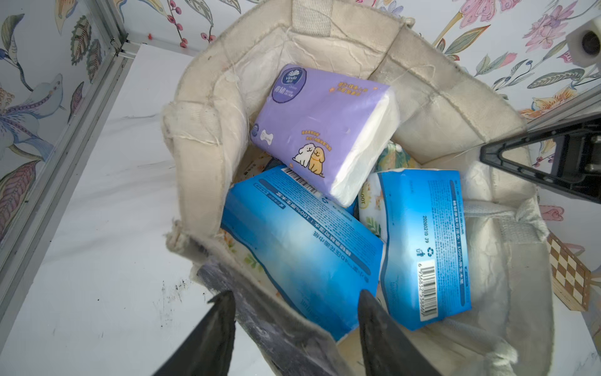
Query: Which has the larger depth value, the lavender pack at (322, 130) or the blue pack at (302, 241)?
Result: the lavender pack
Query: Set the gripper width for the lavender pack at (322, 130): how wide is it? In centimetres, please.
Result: approx. 12 centimetres
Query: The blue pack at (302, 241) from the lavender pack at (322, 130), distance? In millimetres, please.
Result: approx. 87 millimetres
